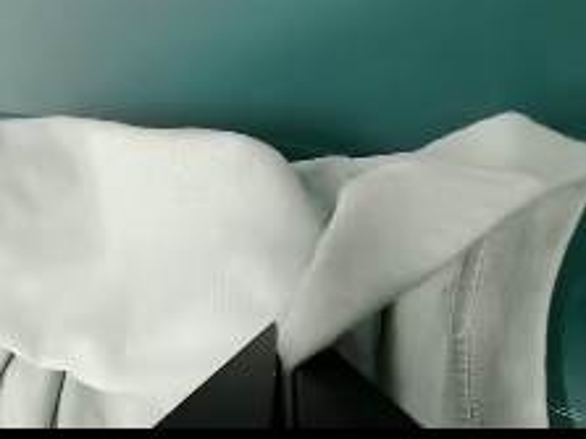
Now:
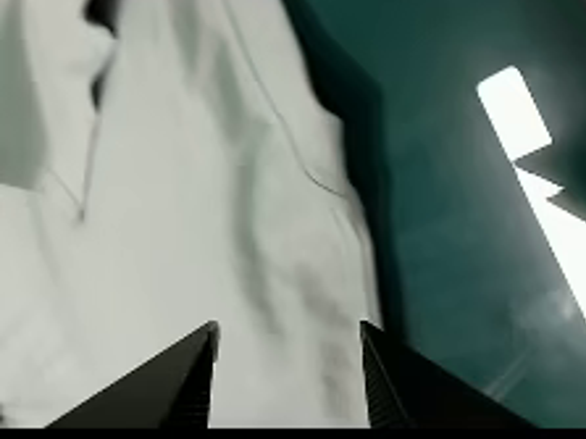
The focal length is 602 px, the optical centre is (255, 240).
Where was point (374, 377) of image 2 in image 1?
on the gripper
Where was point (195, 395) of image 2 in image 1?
on the gripper
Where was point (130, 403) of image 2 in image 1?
on the gripper
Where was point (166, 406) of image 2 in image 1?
on the gripper
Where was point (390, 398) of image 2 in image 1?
on the gripper
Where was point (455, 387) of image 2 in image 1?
on the gripper
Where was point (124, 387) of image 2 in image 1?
on the gripper
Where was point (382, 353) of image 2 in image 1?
on the gripper
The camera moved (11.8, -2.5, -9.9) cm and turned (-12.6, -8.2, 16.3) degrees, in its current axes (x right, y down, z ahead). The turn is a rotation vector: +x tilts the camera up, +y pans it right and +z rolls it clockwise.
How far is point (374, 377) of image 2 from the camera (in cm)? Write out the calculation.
Match in image 1: it moves with the camera, so can't triangulate
Depth by eye ≈ 17.4 cm
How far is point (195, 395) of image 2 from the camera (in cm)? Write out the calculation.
Match in image 1: it moves with the camera, so can't triangulate
Depth by eye ≈ 17.2 cm
